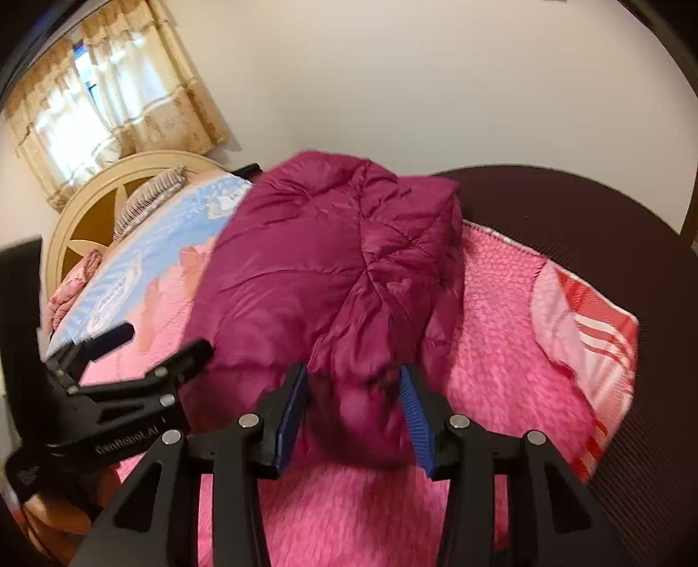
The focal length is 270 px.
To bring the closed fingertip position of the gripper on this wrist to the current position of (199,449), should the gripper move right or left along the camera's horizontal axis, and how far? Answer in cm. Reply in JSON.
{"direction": "left", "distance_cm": 4.6}

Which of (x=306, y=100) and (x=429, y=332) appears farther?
(x=306, y=100)

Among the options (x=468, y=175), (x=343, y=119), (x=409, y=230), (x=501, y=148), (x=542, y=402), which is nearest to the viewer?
(x=542, y=402)

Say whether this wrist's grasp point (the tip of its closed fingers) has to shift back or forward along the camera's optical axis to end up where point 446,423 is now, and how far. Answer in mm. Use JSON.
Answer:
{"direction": "back", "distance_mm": 60}

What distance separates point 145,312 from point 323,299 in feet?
1.58

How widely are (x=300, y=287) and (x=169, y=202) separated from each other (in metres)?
1.49

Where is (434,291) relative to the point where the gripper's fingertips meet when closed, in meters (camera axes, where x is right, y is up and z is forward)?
(0.050, 0.041, 0.030)

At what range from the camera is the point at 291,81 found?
1.31 m

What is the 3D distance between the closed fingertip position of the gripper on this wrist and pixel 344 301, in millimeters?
38

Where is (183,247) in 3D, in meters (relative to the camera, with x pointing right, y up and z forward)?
(-0.401, 0.124, 0.540)

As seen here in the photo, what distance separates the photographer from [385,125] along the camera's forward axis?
3.724 ft

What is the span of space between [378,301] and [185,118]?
6.853ft

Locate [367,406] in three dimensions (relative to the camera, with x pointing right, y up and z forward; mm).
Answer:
(7, -45, 105)

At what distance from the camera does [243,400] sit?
0.12m

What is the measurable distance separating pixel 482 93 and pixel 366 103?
647mm

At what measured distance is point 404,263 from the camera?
15.6 centimetres

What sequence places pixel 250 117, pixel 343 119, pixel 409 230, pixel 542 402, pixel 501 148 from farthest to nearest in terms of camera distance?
pixel 250 117, pixel 343 119, pixel 501 148, pixel 409 230, pixel 542 402

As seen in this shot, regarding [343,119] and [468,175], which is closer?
[468,175]

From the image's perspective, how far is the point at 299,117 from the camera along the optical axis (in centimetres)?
158.7

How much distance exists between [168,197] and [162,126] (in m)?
0.65

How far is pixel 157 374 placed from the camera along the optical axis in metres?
0.11

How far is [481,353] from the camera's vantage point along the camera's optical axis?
0.16 m

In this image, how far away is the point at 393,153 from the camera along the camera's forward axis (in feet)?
4.11

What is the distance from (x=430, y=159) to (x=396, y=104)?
31.3cm

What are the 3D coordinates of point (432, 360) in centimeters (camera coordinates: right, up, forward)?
(4.6, -3.5, 14.3)

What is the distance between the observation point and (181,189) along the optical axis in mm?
1265

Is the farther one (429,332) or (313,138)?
(313,138)
